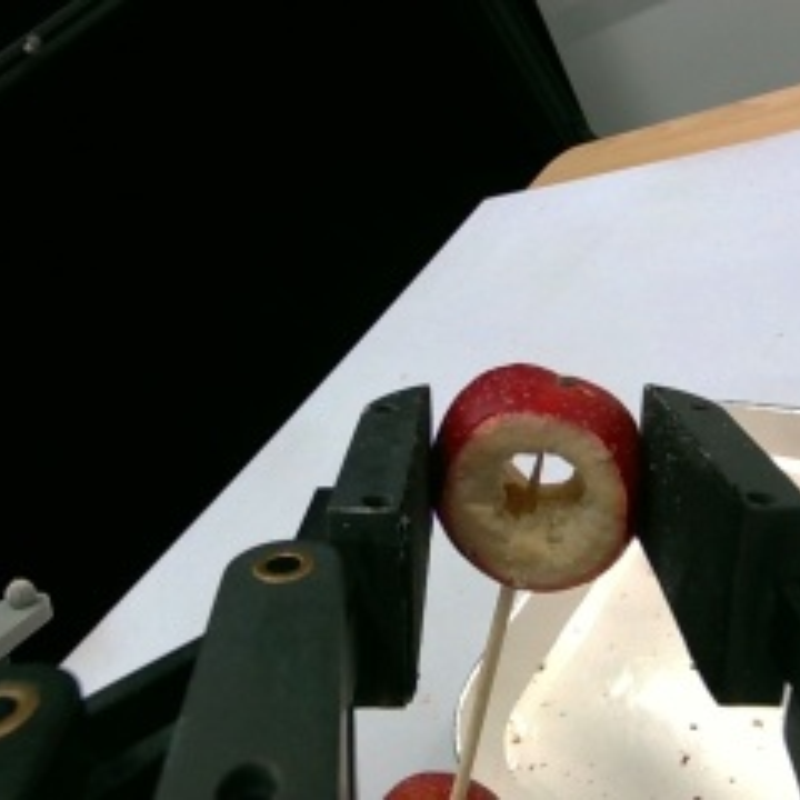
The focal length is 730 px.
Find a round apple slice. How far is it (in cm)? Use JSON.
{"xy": [538, 525], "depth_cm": 8.2}
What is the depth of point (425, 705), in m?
0.26
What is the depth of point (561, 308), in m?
0.41
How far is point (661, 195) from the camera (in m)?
0.44
